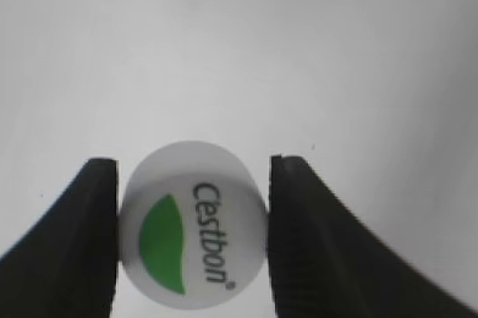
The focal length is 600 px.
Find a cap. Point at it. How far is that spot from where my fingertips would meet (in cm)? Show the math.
Where the fingertips would meet: pixel (196, 203), depth ≈ 12.1 cm
Cap: pixel (193, 234), depth ≈ 11.6 cm
Ahead = object depth - fingertip depth = 11.6 - 12.1 = -0.5 cm
Right of the fingertips ≈ 0.0 cm
Down from the fingertips ≈ 0.5 cm
Total distance = sqrt(ahead^2 + right^2 + down^2) = sqrt((-0.5)^2 + 0.0^2 + 0.5^2) = 0.7 cm
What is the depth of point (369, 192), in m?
0.278
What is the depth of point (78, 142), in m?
0.297
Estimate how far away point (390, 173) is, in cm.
27.4
